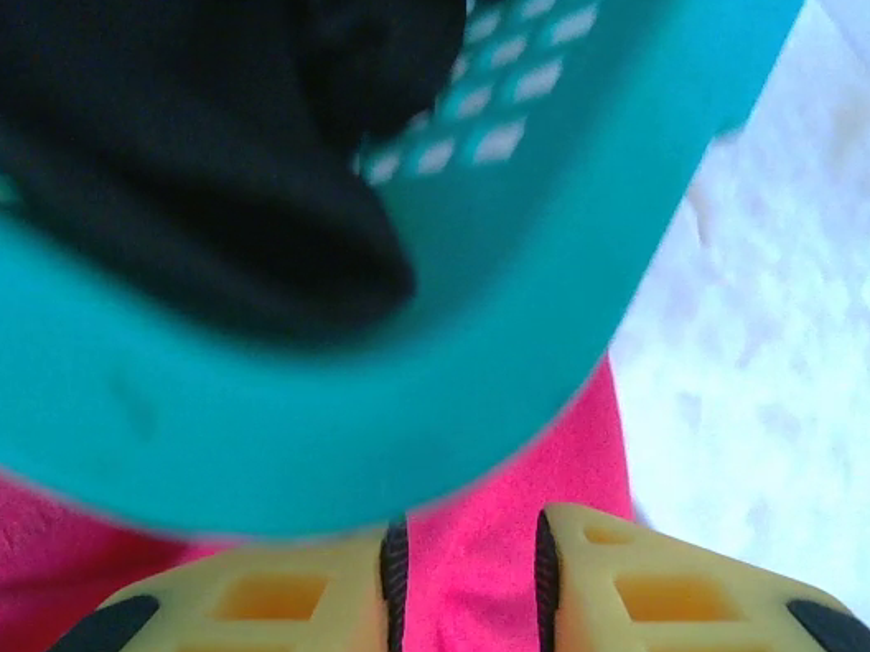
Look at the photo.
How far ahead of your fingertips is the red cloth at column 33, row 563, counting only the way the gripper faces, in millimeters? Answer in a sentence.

Moving straight along its axis, the tool tip reaches the level of the red cloth at column 33, row 563 after 13 mm.

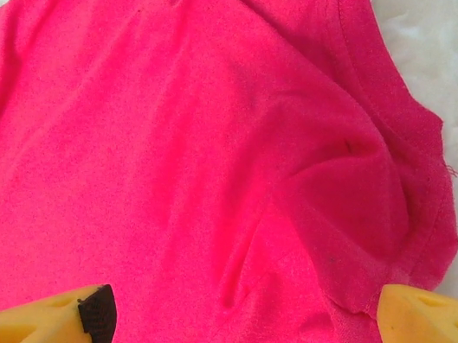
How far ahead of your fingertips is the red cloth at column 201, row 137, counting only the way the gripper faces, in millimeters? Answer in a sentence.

Moving straight along its axis, the tool tip reaches the level of the red cloth at column 201, row 137 after 134 mm.

